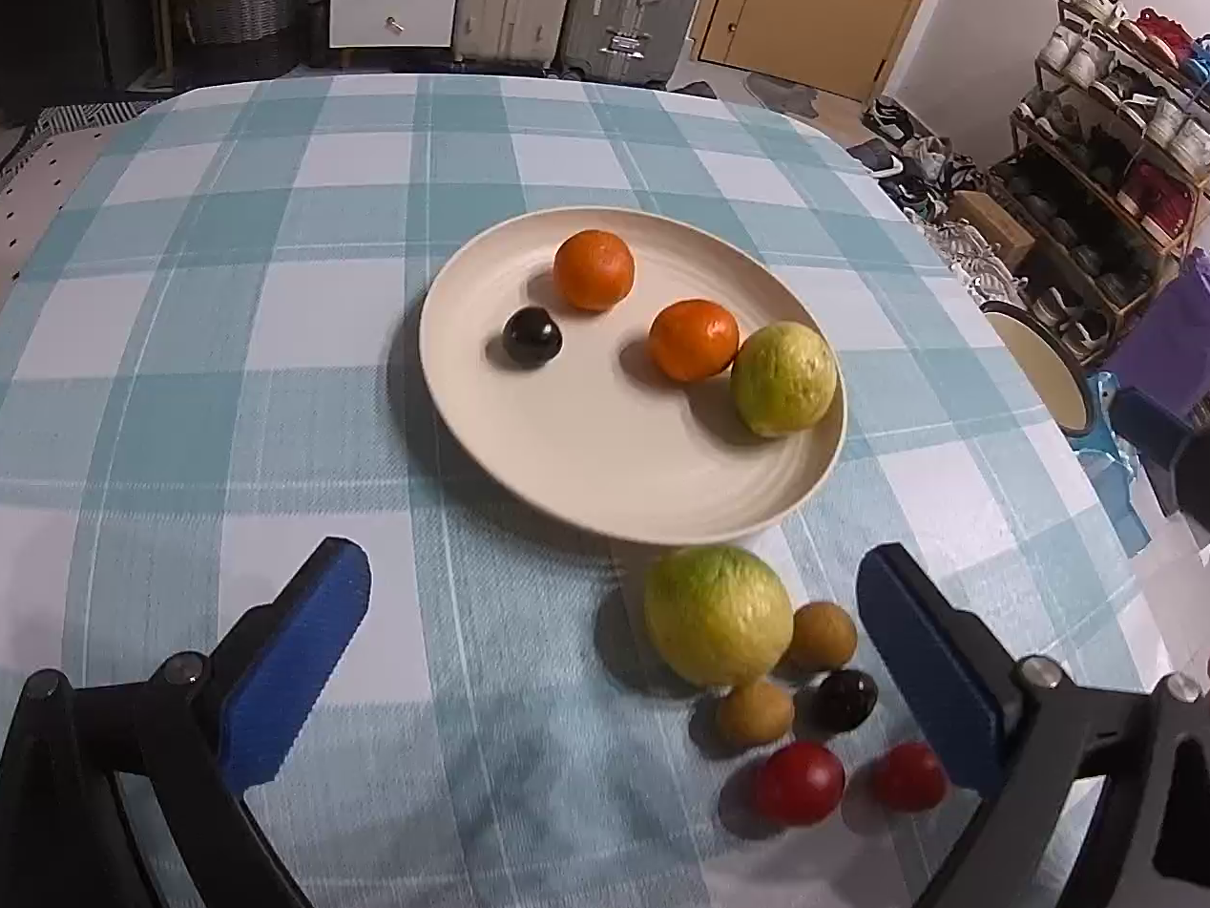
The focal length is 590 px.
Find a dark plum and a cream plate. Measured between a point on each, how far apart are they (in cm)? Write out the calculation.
Dark plum: pixel (532, 337), depth: about 29.2 cm
Cream plate: pixel (591, 445), depth: about 28.2 cm
Gap in the image plane: about 6.0 cm
Depth gap = 29.2 - 28.2 = 1.0 cm
Total distance = sqrt(gap in the image plane^2 + depth gap^2) = sqrt(6.0^2 + 1.0^2) = 6.1 cm
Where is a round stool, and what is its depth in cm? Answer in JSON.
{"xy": [1044, 369], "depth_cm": 85.4}
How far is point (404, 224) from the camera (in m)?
0.364
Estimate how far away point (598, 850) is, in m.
0.165
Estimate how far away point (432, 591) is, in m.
0.221
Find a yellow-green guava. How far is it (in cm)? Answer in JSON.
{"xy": [783, 380], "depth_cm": 27.5}
